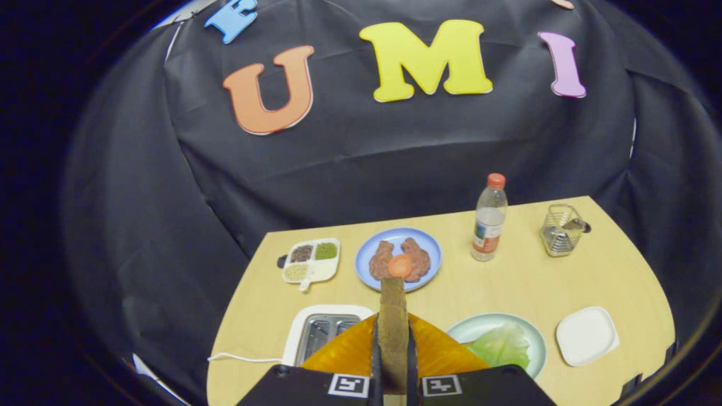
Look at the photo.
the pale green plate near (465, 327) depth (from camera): 12.2 inches
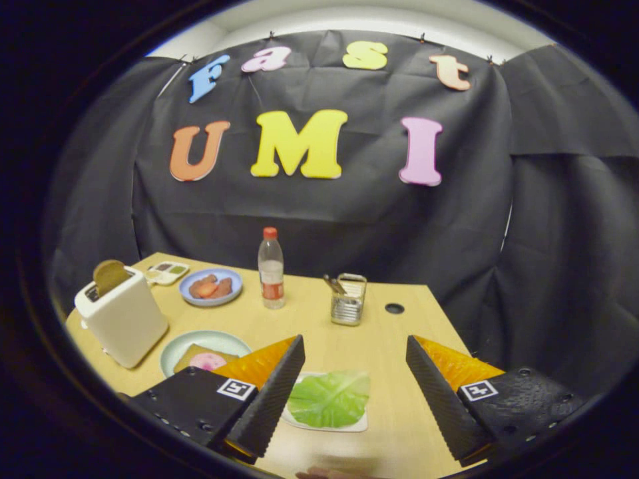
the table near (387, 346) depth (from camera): 14.9 inches
